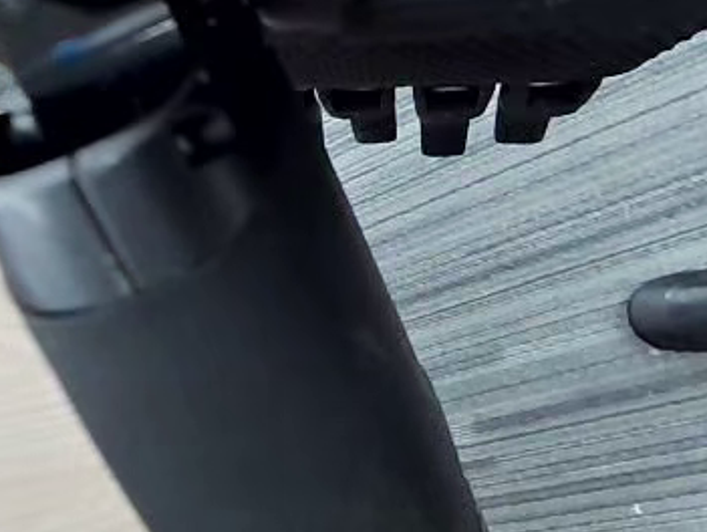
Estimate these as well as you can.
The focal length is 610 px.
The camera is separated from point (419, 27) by 5.6 cm.
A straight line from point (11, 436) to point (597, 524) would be 50.0 cm long.
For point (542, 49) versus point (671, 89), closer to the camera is point (542, 49).
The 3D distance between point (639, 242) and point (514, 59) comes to 56.7 cm.
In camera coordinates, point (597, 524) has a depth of 58.3 cm.
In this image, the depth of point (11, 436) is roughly 40.9 cm.
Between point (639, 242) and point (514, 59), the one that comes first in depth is point (514, 59).
